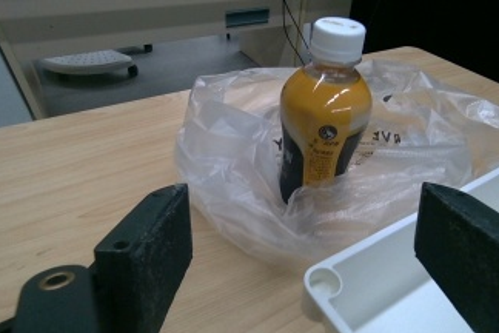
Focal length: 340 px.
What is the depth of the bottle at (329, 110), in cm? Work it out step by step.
True size ≈ 5.5 cm
Edges: (280, 109), (370, 111)
Apparent size = √((370 - 280)² + (111 - 109)²) = 90 px
Distance = focal length · true size / apparent size = 340 · 5.5 / 90 = 20.8 cm
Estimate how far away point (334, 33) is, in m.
0.180
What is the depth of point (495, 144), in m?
0.317
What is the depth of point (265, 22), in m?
1.517
